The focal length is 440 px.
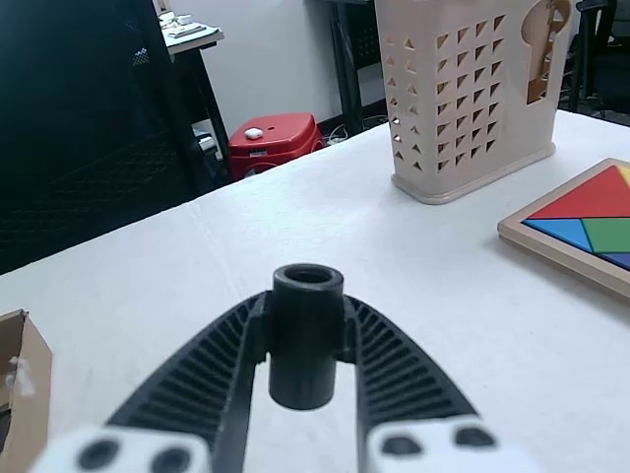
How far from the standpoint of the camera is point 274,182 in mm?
422

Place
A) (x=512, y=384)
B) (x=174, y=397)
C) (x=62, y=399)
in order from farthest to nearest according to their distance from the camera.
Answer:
(x=62, y=399) → (x=512, y=384) → (x=174, y=397)

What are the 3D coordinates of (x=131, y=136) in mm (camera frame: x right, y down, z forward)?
(-306, -159, 707)

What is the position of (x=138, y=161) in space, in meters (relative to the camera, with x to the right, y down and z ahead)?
(-0.304, -0.124, 0.728)

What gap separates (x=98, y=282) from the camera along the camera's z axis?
354 mm

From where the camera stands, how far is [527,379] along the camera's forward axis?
21.0cm

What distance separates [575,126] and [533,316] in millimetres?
226

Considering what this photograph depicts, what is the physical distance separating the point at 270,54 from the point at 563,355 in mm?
1522

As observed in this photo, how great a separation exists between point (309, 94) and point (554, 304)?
155.8 cm

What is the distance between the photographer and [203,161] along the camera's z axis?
2.534 feet

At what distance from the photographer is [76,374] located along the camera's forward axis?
27.6 cm

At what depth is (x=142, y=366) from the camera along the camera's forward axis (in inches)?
10.67

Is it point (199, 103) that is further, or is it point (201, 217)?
point (199, 103)

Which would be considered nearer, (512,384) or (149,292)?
(512,384)

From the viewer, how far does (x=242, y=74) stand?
1.511m

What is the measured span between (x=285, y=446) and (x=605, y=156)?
31.0 centimetres

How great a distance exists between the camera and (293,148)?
1.143 metres
